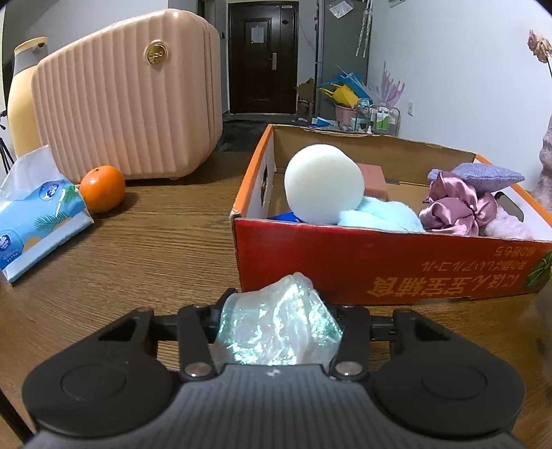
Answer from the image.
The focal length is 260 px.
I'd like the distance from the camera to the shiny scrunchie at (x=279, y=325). 4.0 in
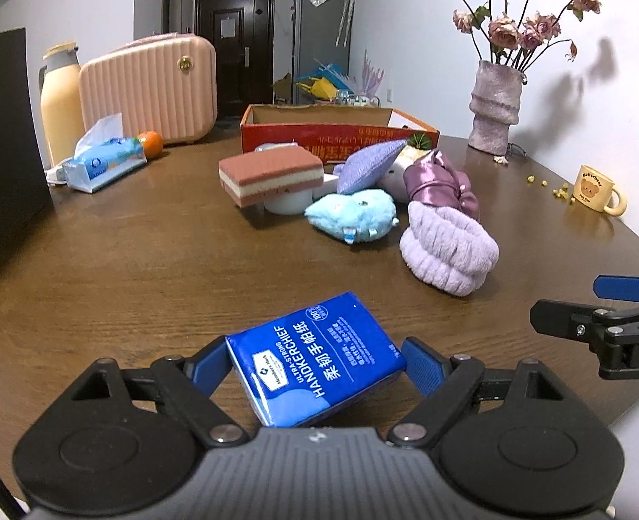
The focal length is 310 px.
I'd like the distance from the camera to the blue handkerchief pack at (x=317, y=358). 5.3 in
